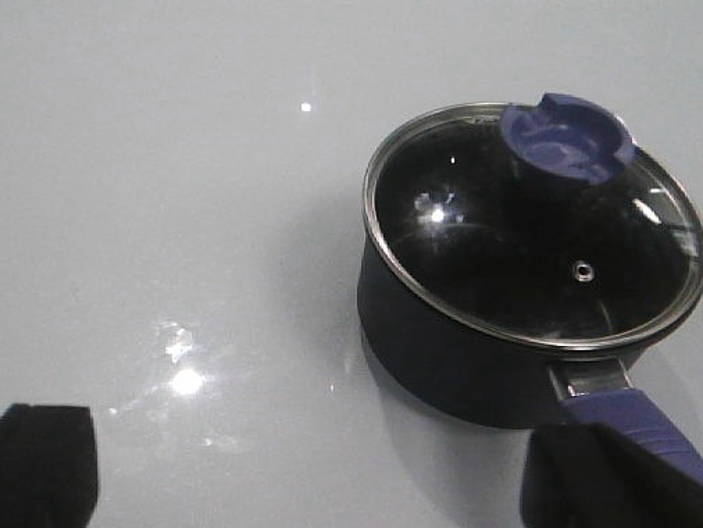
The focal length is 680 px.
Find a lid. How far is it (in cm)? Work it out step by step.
Location: (524, 218)
Endpoints: (375, 245), (693, 208)
Size in pixels = √((693 - 375)² + (245 - 208)²) = 320 px
True size ≈ 16.9 cm
Depth = focal length × true size / size in pixels = 680 × 16.9 / 320 = 35.9 cm
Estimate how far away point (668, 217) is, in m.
0.349
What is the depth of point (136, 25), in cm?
58.4
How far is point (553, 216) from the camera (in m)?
0.326
